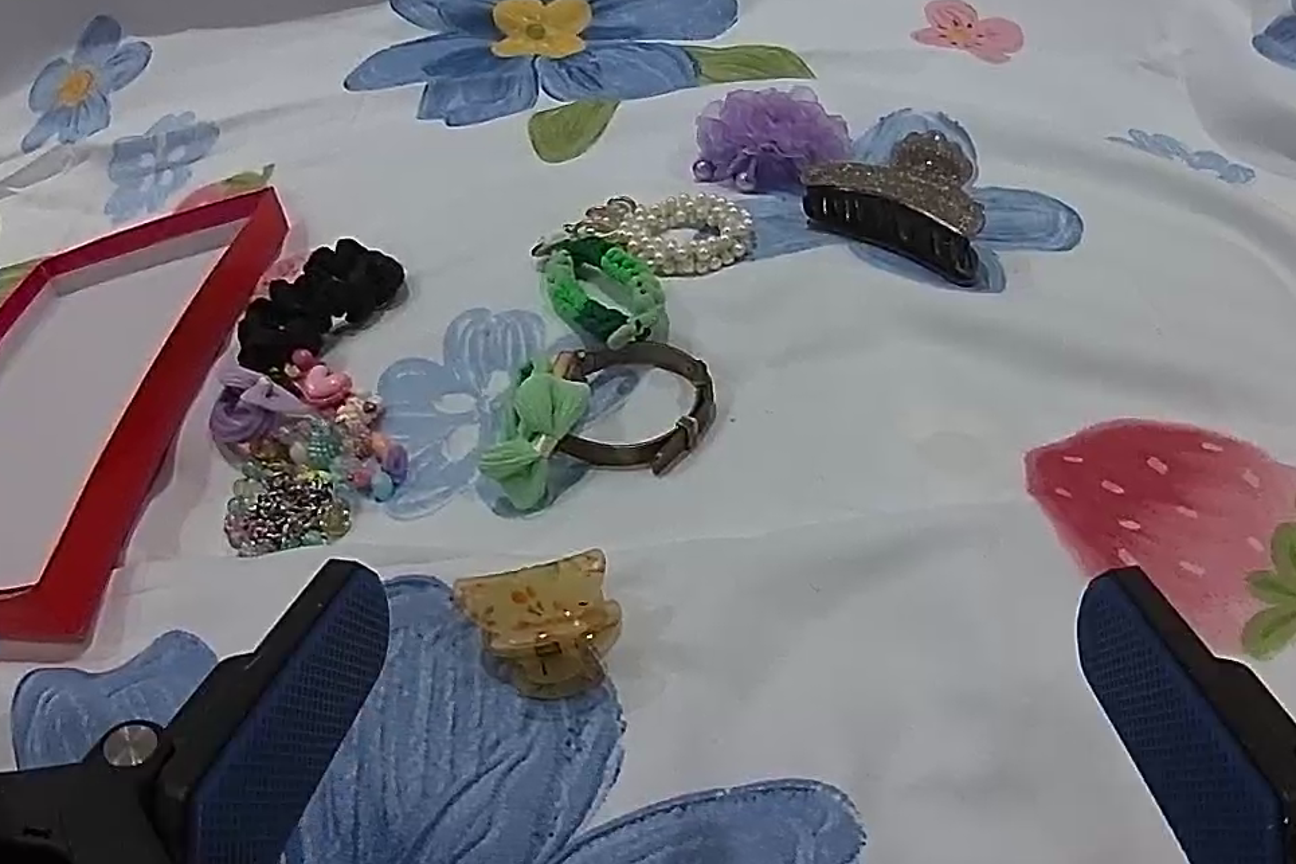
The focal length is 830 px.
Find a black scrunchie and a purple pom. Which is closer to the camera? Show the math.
Black scrunchie: pixel (341, 284), depth: about 34.9 cm
Purple pom: pixel (766, 137), depth: about 40.4 cm
Comparison: 34.9 < 40.4
Answer: black scrunchie
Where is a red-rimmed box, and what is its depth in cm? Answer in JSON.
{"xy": [73, 393], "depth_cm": 33.2}
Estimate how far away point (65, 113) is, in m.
0.52
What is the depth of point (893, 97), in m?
0.47
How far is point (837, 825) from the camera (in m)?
0.17
